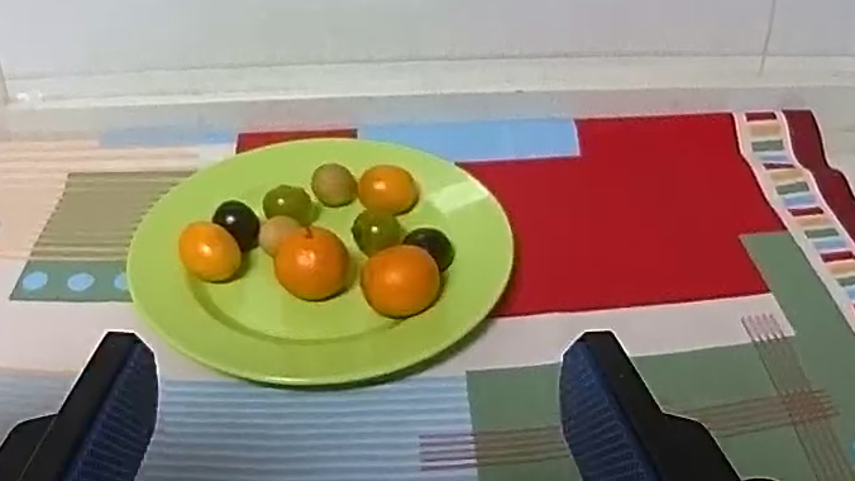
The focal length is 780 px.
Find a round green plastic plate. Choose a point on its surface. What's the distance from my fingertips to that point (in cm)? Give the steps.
Where the fingertips would meet: at (364, 348), depth ≈ 12.9 cm
Round green plastic plate: at (468, 284), depth ≈ 40.0 cm
Forward = object depth - fingertip depth = 40.0 - 12.9 = 27.1 cm
Right of the fingertips ≈ 5.7 cm
Down from the fingertips ≈ 4.2 cm
Total distance = √(forward² + right² + down²) = √(27.1² + 5.7² + 4.2²) = 28.0 cm
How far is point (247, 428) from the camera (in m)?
0.342
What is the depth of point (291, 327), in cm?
39.3
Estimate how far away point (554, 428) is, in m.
0.332
